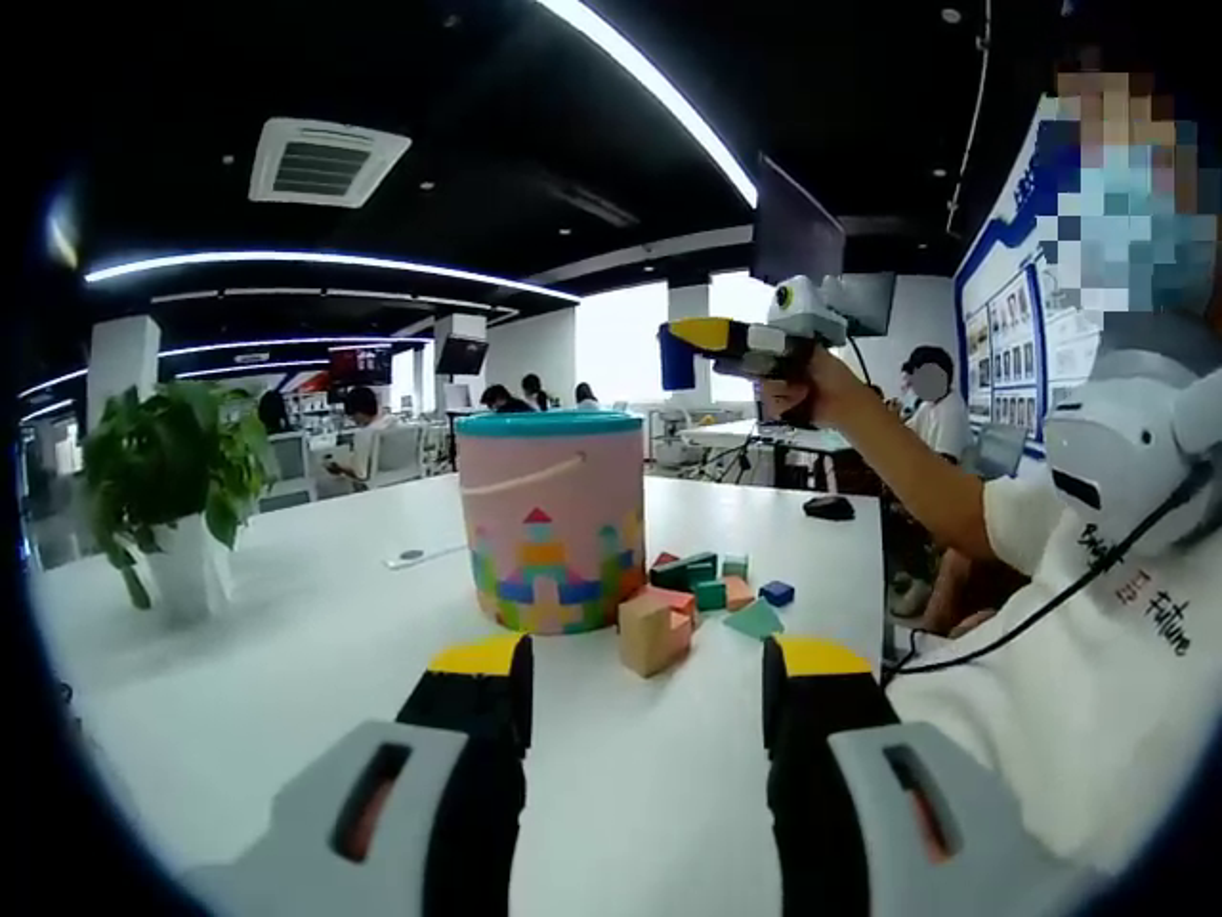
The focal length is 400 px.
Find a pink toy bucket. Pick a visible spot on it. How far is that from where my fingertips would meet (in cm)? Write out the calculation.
Where the fingertips would meet: pixel (630, 618), depth ~ 12.4 cm
Pink toy bucket: pixel (550, 520), depth ~ 33.8 cm
Forward = object depth - fingertip depth = 33.8 - 12.4 = 21.4 cm
Right of the fingertips ~ -7.3 cm
Down from the fingertips ~ -0.2 cm
Straight-line distance = sqrt(forward**2 + right**2 + down**2) = sqrt(21.4**2 + (-7.3)**2 + (-0.2)**2) = 22.6 cm
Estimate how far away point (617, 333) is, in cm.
549.5
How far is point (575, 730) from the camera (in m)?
0.232
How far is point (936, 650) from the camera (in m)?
0.278
